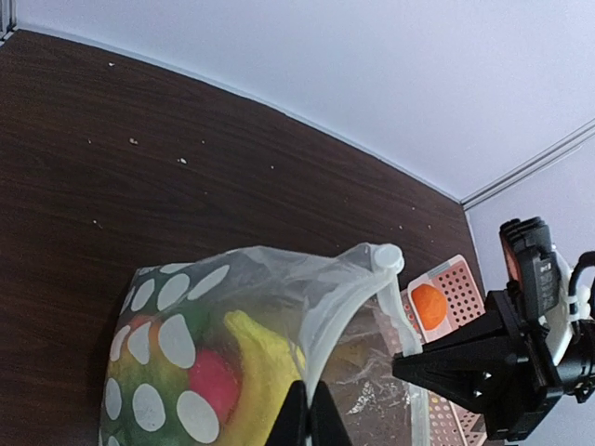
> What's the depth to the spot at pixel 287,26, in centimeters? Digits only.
41.3
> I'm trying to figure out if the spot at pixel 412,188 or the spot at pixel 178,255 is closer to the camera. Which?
spot at pixel 178,255
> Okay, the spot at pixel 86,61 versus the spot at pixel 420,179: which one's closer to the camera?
spot at pixel 86,61
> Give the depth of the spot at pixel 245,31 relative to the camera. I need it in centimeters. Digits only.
41.5
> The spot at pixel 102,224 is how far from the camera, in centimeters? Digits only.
29.1
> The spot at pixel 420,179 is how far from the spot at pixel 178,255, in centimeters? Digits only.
61.7
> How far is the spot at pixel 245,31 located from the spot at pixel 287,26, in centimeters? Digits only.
6.6
